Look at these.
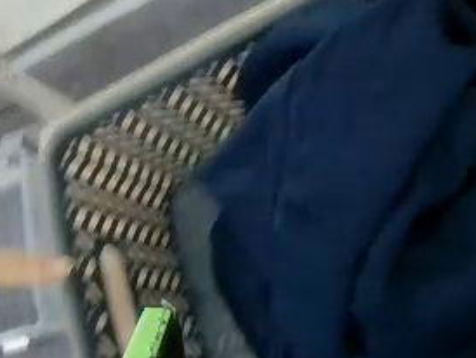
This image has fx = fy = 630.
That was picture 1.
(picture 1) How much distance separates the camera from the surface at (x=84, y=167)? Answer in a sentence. The distance between the lens and the surface at (x=84, y=167) is 15.8 inches.
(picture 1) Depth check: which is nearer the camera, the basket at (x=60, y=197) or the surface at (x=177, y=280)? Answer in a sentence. Comparing how far the basket at (x=60, y=197) and the surface at (x=177, y=280) are from the camera, the nearer is the basket at (x=60, y=197).
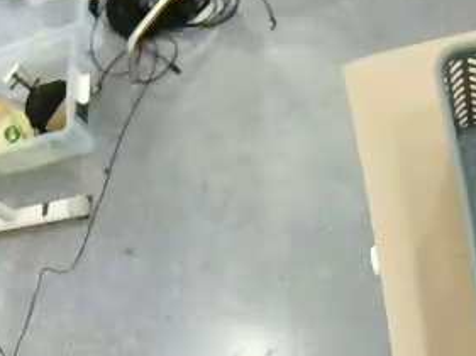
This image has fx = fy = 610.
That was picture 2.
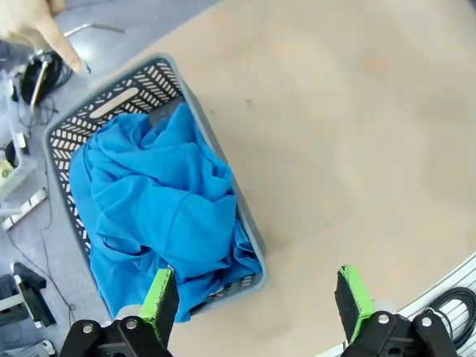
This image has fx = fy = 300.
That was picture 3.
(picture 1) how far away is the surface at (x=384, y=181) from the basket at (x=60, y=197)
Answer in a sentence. As the crow flies, the basket at (x=60, y=197) to the surface at (x=384, y=181) is 9.0 inches.
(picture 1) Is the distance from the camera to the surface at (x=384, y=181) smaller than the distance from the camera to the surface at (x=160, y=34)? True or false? True
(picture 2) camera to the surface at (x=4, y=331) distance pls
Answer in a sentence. By my estimate, the surface at (x=4, y=331) is 65.9 inches from the camera.
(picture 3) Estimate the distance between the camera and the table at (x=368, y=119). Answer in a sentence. The depth of the table at (x=368, y=119) is 16.3 inches.
